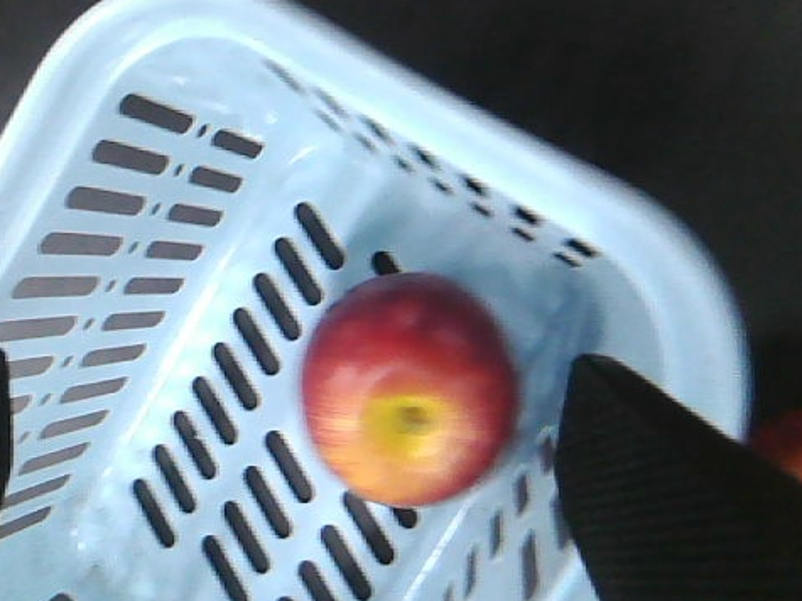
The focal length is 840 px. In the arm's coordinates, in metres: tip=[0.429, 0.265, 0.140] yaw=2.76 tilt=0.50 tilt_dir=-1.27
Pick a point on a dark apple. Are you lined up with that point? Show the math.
Dark apple: pixel (407, 379)
Where the gripper would land: (451, 304)
Gap right in the image ≈ -0.014 m
Gap up in the image ≈ -0.025 m
Image right, in the arm's axes = (cos(yaw), sin(yaw)) = (cos(2.76), sin(2.76)) = (-0.928, 0.372)
Image up, in the arm's axes = (-sin(yaw), cos(yaw)) = (-0.372, -0.928)
Move = gap right × image right + gap up × image up = -0.014 × (-0.928, 0.372) + (-0.025) × (-0.372, -0.928) = (0.022, 0.018) m
Target = tip + move = (0.429, 0.265) + (0.022, 0.018) = (0.451, 0.283) m
Length of the move = √(0.022² + 0.018²) = 0.028 m
Lined up (within 0.02 m)? 0.028 ≥ 0.02, so no
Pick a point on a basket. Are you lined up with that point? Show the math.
Basket: pixel (210, 162)
Where the gripper would land: (451, 304)
Gap right in the image ≈ -0.085 m
Gap up in the image ≈ 0.047 m
Image right, in the arm's axes = (cos(yaw), sin(yaw)) = (cos(2.76), sin(2.76)) = (-0.928, 0.372)
Image up, in the arm's axes = (-sin(yaw), cos(yaw)) = (-0.372, -0.928)
Move = gap right × image right + gap up × image up = -0.085 × (-0.928, 0.372) + 0.047 × (-0.372, -0.928) = (0.061, -0.075) m
Target = tip + move = (0.429, 0.265) + (0.061, -0.075) = (0.490, 0.190) m
Length of the move = √(0.061² + (-0.075)²) = 0.097 m
Lined up (within 0.02 m)? 0.097 ≥ 0.02, so no
